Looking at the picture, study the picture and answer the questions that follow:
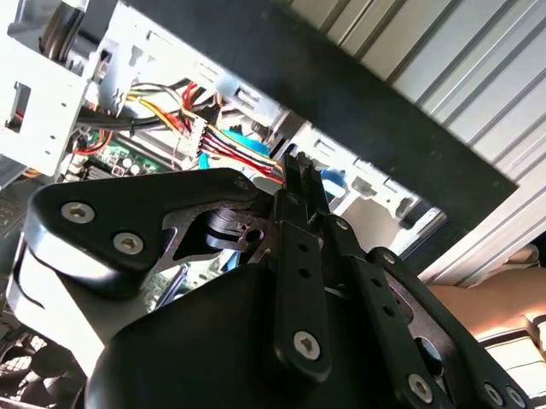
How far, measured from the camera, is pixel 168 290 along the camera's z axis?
43.2 cm

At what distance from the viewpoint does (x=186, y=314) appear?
0.067 meters

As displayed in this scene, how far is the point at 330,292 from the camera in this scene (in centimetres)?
9.3

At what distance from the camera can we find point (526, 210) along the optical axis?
1.322 ft

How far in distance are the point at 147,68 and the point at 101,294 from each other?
0.282m

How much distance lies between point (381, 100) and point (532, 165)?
12.75 inches

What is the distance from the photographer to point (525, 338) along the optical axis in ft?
1.659

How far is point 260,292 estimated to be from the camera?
8.1 centimetres

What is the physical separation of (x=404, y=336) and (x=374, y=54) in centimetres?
29.1

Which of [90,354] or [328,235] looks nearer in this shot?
[90,354]

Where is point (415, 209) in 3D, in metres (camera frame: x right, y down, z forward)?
(0.083, 0.004, 0.196)

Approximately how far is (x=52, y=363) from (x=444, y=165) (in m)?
0.410

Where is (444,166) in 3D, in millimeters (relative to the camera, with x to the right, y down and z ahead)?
(89, -19, 174)

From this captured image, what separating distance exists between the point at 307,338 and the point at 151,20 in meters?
0.136

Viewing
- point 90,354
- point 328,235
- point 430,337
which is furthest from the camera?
point 328,235

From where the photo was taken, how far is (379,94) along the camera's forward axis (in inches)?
6.05

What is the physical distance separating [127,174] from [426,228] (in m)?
0.277

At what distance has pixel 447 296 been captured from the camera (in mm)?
444

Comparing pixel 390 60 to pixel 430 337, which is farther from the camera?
pixel 390 60

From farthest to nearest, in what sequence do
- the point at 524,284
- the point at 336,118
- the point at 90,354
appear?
the point at 524,284 → the point at 336,118 → the point at 90,354

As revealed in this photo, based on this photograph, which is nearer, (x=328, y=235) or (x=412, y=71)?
(x=328, y=235)

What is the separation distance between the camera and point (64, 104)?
0.536ft

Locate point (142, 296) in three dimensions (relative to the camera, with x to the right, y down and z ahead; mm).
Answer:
(-29, 21, 75)
